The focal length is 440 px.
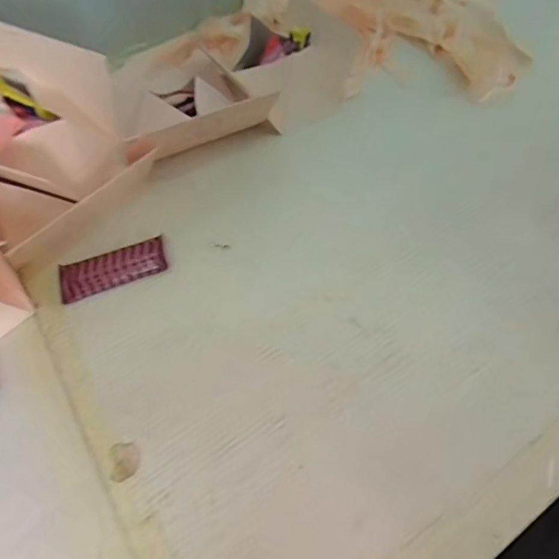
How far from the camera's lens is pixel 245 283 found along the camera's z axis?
390 millimetres

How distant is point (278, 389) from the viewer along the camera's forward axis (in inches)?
13.12

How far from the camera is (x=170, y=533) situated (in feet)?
0.925

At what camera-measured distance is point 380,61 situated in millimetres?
588

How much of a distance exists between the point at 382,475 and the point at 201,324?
0.593ft

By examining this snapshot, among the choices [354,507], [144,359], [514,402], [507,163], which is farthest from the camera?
[507,163]

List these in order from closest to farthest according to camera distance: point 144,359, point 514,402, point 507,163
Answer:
point 514,402 → point 144,359 → point 507,163

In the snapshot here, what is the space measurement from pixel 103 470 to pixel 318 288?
217mm

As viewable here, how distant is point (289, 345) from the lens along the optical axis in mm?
353

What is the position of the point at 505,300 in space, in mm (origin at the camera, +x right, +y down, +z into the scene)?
(191, 18, 369)

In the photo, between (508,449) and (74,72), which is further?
(74,72)

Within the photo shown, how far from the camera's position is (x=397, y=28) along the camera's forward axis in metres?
0.611

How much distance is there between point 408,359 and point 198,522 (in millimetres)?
189

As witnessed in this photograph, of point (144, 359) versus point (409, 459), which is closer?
point (409, 459)

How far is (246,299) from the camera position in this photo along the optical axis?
0.382 m

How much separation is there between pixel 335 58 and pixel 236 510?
0.455 metres

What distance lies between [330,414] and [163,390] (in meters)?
0.130

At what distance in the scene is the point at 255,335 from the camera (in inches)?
14.27

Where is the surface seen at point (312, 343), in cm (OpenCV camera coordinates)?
(2.7, 5.2, 35.2)

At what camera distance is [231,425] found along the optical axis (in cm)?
32.0

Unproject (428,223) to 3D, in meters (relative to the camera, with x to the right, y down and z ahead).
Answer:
(0.147, -0.056, 0.433)

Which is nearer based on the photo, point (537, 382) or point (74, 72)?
point (537, 382)
